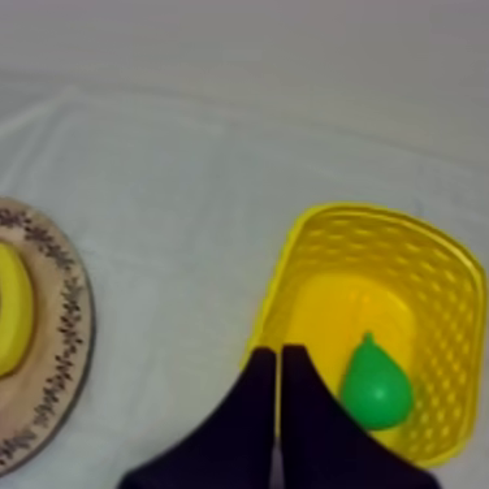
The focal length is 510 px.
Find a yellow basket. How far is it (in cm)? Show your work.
Pixel: (459, 280)
Endpoints: (280, 254), (479, 380)
Size in the image = √((479 - 280)² + (380 - 254)²) = 236 px
Real size ≈ 18.5 cm
Distance = focal length · real size / size in the image = 510 · 18.5 / 236 = 40.0 cm
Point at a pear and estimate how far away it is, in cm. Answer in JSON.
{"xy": [376, 386], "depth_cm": 40.9}
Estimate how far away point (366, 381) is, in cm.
41.3
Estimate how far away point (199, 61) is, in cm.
56.0
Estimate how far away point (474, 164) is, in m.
0.605
